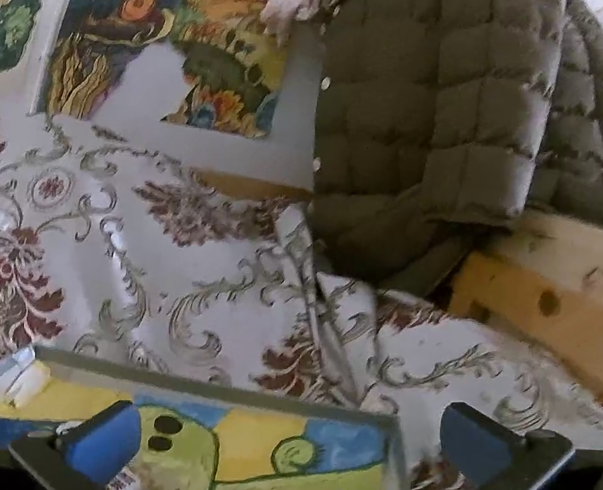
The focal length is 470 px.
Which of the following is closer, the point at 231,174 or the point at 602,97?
the point at 602,97

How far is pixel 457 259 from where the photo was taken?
1.891 feet

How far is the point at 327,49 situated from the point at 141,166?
37.8cm

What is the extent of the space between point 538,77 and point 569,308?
0.296 m

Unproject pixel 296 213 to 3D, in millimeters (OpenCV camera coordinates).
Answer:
(-9, -54, 817)

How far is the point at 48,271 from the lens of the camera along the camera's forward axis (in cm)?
48.1

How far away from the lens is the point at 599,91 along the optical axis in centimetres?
60.2

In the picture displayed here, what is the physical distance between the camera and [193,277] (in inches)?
21.26

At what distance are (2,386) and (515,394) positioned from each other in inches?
17.53

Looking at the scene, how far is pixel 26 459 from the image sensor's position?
68 mm

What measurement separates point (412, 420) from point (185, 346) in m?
0.239

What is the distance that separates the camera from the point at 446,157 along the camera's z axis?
545 mm

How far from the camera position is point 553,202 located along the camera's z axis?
1.763 ft

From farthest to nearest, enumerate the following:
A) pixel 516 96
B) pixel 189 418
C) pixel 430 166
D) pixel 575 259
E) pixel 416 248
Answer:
pixel 416 248
pixel 430 166
pixel 516 96
pixel 575 259
pixel 189 418

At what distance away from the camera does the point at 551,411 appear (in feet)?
1.030

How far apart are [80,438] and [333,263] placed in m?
0.649

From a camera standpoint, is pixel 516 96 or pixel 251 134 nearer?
pixel 516 96

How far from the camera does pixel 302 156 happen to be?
41.66 inches

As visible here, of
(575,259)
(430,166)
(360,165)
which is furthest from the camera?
(360,165)

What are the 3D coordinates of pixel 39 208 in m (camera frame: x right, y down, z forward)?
(-0.336, -0.054, 0.539)

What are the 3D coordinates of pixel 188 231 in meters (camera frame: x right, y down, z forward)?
(-0.144, -0.019, 0.591)

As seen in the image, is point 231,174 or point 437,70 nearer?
point 437,70

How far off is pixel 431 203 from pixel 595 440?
341 millimetres
